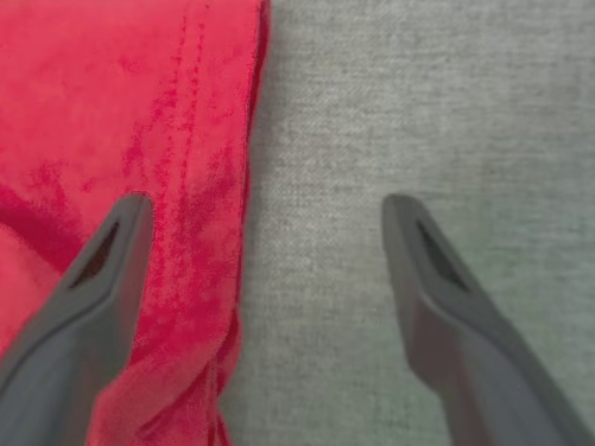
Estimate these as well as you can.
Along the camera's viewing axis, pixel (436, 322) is 8 cm out.
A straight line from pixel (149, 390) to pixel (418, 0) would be 11 cm long.
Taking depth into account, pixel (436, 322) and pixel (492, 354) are 1 cm apart.
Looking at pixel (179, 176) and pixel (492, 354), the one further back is pixel (179, 176).
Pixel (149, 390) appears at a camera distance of 13 cm.
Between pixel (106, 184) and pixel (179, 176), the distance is 2 cm.
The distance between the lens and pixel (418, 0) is 13 cm.
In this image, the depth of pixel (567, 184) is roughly 12 cm.
